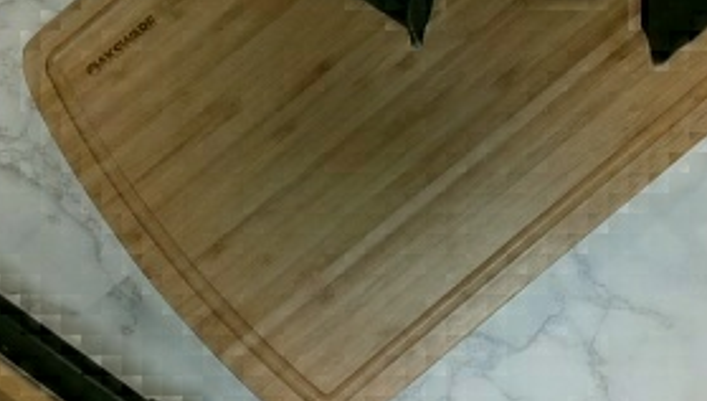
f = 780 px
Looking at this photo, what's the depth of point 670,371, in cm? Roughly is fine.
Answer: 42 cm
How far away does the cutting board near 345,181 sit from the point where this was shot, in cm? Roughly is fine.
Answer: 44 cm
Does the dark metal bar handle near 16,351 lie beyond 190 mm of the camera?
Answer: yes
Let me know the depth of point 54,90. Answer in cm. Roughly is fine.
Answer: 46 cm
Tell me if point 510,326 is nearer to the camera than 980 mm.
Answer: yes
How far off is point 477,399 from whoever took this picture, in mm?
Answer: 432 mm
